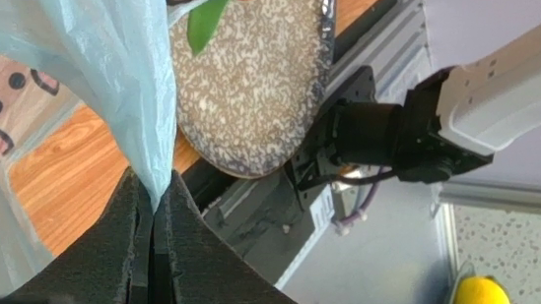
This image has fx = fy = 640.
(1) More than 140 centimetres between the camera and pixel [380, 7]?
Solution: No
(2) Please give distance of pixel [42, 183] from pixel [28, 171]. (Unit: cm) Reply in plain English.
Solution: The real-world distance between pixel [42, 183] and pixel [28, 171] is approximately 1.4 centimetres.
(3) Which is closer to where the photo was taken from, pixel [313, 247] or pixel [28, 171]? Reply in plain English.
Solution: Pixel [313, 247] and pixel [28, 171] differ in depth, and the closer of them is pixel [28, 171].
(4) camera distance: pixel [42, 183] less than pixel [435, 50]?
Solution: Yes
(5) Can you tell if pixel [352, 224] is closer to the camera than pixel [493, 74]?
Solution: No
